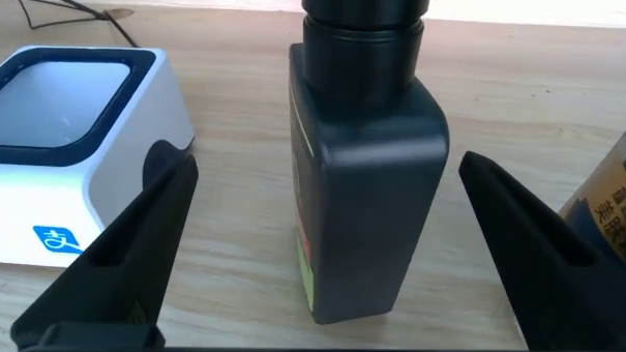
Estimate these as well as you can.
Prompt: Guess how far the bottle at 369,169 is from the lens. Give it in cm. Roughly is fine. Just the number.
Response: 8

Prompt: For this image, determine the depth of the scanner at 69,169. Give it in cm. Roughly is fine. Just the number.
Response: 13

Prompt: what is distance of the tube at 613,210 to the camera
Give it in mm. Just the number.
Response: 103

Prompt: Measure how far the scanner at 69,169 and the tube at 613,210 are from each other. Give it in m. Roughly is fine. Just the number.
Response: 0.19

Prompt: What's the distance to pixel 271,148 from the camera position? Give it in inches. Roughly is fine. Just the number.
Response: 9

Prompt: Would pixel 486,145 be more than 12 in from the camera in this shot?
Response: no

